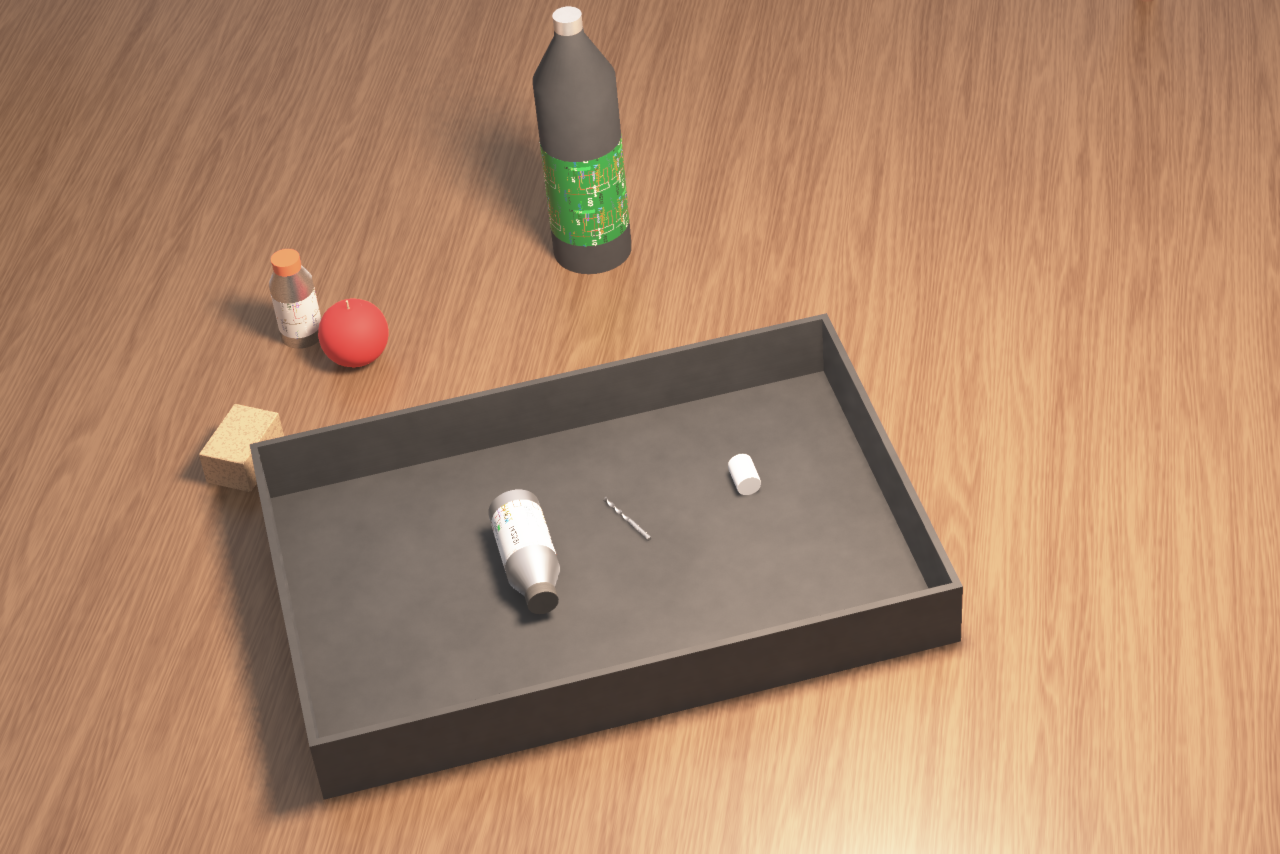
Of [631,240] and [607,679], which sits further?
[631,240]

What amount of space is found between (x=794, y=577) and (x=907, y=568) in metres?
0.108

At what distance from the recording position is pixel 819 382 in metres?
2.429

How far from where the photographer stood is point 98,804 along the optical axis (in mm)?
2097

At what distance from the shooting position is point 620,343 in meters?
2.500

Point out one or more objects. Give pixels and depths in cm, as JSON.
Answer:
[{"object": "cylinder", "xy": [744, 474], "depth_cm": 230.4}]

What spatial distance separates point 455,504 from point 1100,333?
2.303 feet

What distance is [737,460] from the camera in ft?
7.608

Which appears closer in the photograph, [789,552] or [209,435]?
[789,552]

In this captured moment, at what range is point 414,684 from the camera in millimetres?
2169

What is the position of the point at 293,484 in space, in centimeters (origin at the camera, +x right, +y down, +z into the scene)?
(-35.0, 5.8, 235.8)

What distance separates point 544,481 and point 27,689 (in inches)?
21.23

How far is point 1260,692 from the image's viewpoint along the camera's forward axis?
209.4 centimetres

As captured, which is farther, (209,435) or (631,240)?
(631,240)

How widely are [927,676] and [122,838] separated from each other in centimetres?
73.7

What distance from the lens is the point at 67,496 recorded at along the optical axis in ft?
7.840

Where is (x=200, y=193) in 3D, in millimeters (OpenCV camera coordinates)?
(-517, -275, 2747)

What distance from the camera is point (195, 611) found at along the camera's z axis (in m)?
2.260
